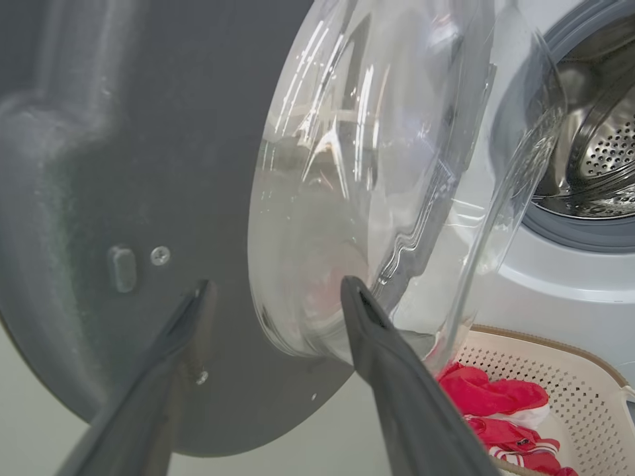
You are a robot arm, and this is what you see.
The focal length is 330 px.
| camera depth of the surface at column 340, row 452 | 51.7 cm |
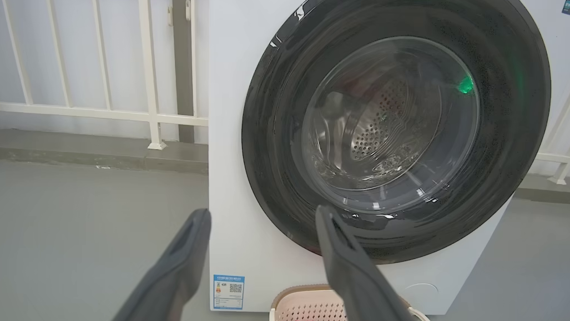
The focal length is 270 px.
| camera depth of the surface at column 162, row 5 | 97.4 cm |
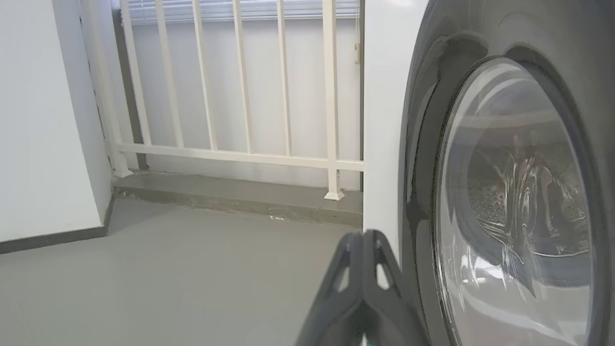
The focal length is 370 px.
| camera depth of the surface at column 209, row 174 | 173.2 cm |
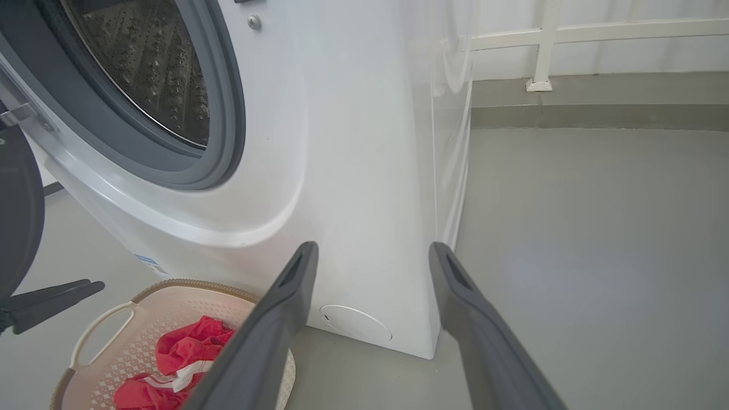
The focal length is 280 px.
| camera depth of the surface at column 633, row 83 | 72.9 cm |
